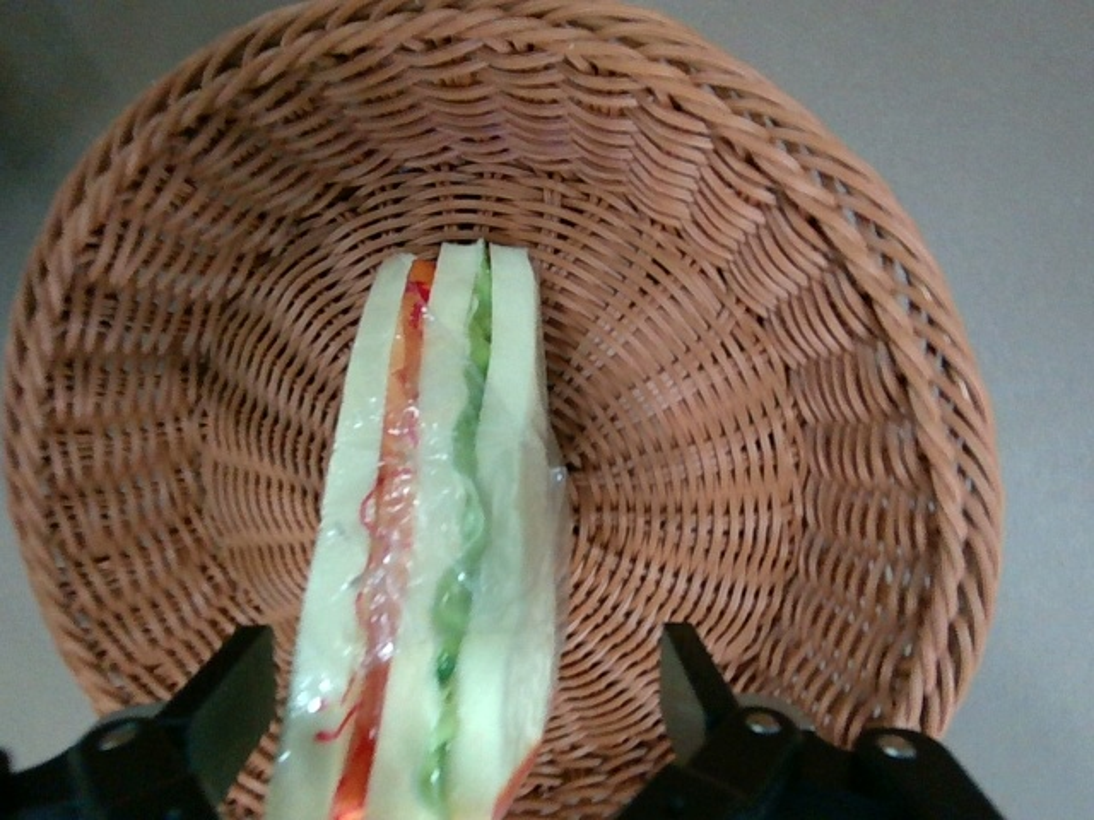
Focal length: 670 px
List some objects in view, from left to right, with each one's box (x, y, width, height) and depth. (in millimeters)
1. brown wicker basket: [5, 0, 995, 818], 205 mm
2. wrapped sandwich: [267, 243, 299, 577], 132 mm

